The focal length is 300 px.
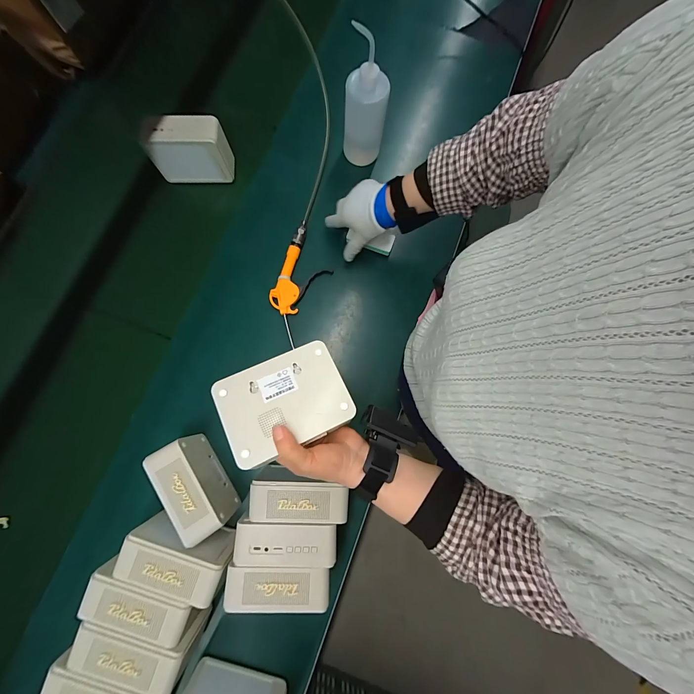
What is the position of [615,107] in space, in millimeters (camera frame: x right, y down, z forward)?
(174, -155, 193)

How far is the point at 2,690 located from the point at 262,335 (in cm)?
66.9

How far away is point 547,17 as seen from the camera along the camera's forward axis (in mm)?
870

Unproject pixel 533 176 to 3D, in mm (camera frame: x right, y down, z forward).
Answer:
(193, -177, 310)

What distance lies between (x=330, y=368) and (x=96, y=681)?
0.48m

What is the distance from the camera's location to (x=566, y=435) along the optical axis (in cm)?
18.3

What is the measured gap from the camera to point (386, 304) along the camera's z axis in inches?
22.93

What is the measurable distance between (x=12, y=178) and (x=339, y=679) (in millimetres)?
1749

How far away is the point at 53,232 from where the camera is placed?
0.65 metres

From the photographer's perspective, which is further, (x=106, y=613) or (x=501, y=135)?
(x=106, y=613)

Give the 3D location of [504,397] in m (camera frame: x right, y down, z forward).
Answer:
(0.120, 0.038, 0.227)

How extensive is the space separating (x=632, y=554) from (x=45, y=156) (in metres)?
1.05

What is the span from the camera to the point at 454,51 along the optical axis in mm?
715

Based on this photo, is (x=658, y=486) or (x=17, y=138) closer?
(x=658, y=486)

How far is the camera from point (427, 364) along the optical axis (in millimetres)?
362

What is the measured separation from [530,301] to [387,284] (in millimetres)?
376

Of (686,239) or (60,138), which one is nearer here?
(686,239)

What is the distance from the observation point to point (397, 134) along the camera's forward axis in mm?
819

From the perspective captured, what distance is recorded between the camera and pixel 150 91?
711 millimetres

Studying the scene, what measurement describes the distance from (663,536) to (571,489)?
0.04 meters

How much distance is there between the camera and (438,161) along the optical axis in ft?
1.28

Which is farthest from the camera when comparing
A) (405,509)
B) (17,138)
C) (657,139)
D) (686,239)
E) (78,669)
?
(17,138)

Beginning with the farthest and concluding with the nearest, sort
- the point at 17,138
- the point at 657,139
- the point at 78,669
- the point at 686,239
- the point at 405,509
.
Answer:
the point at 17,138 → the point at 78,669 → the point at 405,509 → the point at 657,139 → the point at 686,239
